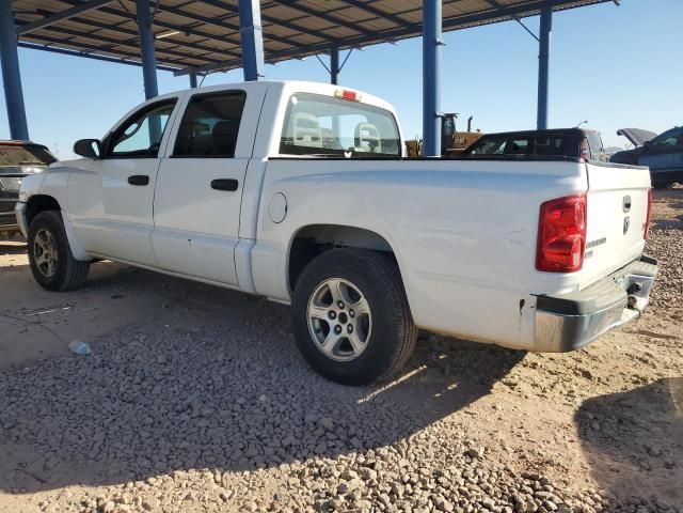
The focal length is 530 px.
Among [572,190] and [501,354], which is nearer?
[572,190]

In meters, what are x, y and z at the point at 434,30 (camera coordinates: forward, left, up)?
(10.72, -1.90, 4.58)

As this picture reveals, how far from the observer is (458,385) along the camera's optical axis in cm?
337

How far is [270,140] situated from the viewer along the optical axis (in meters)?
3.69

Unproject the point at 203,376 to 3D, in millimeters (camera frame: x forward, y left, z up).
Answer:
(3496, 915, -795)

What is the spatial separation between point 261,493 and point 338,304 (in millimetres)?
1250

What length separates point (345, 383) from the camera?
10.8ft

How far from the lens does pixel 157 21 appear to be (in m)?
16.7

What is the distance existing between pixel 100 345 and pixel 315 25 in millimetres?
15707

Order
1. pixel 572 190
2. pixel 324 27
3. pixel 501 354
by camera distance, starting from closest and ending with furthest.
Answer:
pixel 572 190 < pixel 501 354 < pixel 324 27

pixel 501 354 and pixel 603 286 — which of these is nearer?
pixel 603 286

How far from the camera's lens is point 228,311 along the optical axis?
4.85 meters

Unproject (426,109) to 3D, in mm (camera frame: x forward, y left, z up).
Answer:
(11234, -1805, 3121)

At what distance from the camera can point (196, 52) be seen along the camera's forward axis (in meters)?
21.0

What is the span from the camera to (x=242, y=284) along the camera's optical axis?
3.84m

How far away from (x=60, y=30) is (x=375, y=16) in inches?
399

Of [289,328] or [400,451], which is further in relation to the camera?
[289,328]

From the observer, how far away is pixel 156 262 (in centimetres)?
452

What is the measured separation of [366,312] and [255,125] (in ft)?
5.25

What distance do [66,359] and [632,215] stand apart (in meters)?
3.91

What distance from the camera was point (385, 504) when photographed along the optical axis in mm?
2273

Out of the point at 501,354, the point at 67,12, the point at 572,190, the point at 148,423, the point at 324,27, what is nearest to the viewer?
the point at 572,190

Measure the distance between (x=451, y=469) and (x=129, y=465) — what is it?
61.2 inches
